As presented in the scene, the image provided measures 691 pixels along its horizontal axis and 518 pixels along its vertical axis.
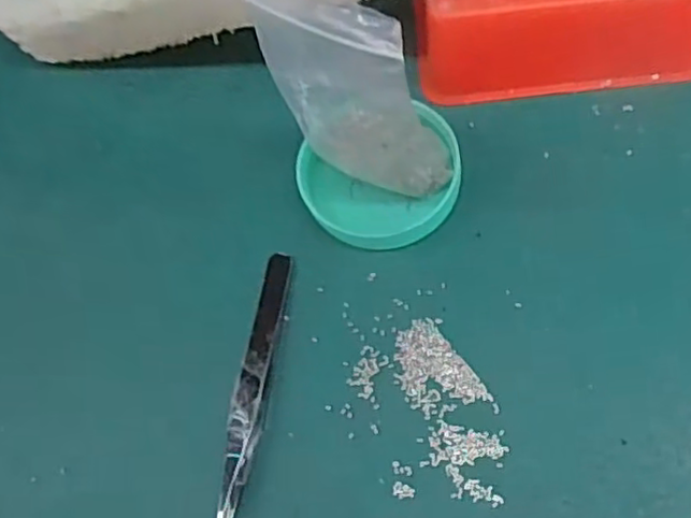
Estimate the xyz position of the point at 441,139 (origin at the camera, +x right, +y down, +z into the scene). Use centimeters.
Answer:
(4.3, -4.8, 30.1)

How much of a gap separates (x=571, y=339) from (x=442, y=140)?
0.100 metres

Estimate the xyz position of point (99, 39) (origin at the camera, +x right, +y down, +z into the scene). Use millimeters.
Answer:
(-96, -87, 349)

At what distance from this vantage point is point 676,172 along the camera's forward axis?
281 millimetres

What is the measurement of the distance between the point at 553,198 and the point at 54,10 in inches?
8.60

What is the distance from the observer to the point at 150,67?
1.188ft

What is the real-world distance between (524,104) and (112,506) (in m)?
0.235

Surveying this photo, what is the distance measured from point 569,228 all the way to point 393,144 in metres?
0.079

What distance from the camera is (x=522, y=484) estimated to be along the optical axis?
240 mm

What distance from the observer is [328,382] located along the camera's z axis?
0.906 feet

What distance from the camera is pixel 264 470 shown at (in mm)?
268

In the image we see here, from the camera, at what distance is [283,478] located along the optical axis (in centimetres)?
26.5

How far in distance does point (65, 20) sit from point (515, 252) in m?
0.209

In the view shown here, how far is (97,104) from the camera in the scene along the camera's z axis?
0.364 meters

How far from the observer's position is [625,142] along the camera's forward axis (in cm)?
29.4

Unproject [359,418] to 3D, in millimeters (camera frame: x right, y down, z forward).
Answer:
(7, 62, 267)

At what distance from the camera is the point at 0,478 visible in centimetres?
29.9
